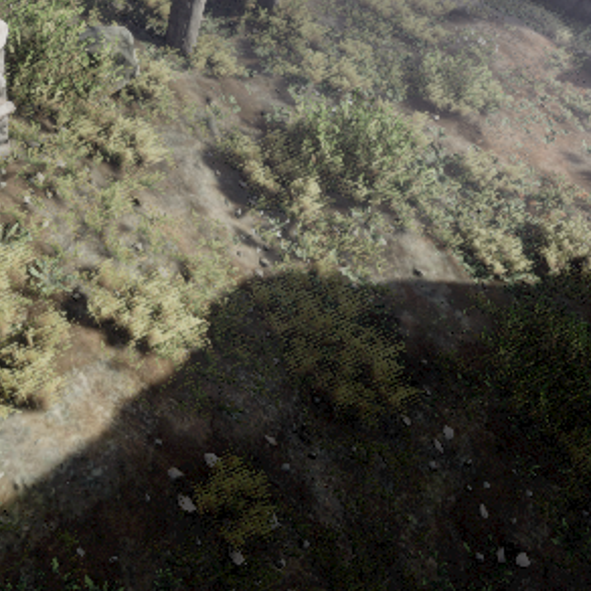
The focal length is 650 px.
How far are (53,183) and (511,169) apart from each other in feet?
20.3

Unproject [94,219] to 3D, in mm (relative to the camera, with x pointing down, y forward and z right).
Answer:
(-645, 5250, -1707)

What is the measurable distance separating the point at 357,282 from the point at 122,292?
2.71m

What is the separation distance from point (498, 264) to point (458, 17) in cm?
730

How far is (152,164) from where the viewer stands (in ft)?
21.3

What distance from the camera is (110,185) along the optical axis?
574 centimetres

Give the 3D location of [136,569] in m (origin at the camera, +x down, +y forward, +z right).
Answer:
(1.48, 3.71, -0.89)

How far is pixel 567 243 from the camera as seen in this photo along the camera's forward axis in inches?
321

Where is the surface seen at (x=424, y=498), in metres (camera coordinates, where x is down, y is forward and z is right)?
(1.51, 5.45, 0.94)

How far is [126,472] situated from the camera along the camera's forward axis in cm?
398

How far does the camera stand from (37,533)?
136 inches

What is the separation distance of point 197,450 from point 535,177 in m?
6.79

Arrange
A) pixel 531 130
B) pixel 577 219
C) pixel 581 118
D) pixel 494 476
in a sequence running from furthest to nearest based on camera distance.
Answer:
1. pixel 581 118
2. pixel 531 130
3. pixel 577 219
4. pixel 494 476

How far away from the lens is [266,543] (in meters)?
4.37

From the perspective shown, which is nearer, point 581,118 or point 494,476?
point 494,476

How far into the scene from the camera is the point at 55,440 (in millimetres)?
3836

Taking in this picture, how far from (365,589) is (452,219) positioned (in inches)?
182

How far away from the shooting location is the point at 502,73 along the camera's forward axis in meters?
11.3

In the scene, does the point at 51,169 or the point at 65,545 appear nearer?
the point at 65,545

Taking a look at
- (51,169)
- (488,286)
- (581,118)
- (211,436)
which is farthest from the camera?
(581,118)

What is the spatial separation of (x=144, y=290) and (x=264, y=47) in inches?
229

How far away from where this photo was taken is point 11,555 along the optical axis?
334 cm

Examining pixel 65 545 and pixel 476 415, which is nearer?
pixel 65 545
